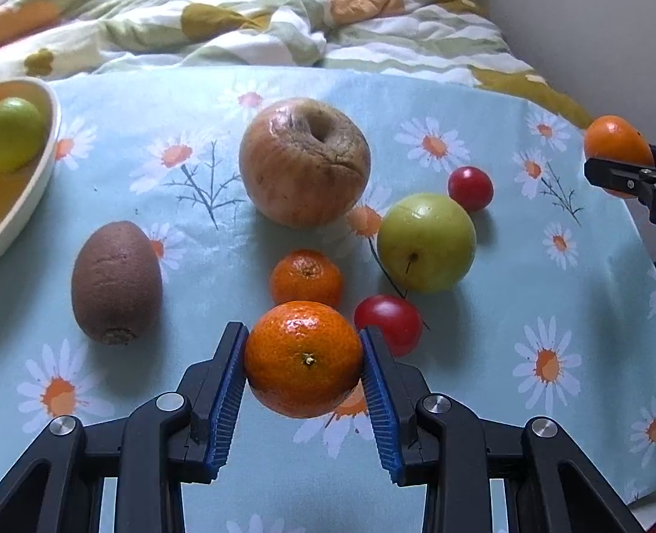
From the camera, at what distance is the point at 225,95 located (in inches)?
10.04

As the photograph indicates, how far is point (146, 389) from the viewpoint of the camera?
161 mm

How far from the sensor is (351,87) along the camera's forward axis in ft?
0.920

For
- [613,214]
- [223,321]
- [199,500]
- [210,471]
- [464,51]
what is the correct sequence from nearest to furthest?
[210,471] → [199,500] → [223,321] → [613,214] → [464,51]

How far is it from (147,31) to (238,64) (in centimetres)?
26.4

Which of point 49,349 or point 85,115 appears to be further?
point 85,115

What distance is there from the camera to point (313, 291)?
0.170 metres

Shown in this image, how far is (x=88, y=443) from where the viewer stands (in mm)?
63

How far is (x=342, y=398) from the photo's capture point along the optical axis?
105 millimetres

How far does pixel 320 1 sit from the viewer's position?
588mm

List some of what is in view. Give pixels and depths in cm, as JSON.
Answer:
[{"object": "wrinkled brown apple", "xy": [305, 161], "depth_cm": 16.2}, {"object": "small mandarin", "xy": [303, 359], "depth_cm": 9.7}, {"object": "kiwi", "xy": [116, 281], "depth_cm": 14.7}, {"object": "green apple", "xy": [426, 241], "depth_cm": 17.3}]

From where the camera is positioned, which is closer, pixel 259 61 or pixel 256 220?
pixel 256 220

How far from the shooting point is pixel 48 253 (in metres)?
0.178

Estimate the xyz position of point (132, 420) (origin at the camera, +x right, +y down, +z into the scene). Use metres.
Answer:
(-0.042, 0.035, 0.068)

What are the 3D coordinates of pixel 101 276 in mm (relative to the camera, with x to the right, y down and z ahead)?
(-103, 6, 146)

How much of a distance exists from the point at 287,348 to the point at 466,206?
0.179m

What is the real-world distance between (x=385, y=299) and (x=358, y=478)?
9.2 centimetres

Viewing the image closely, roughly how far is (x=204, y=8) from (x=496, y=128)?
566 millimetres
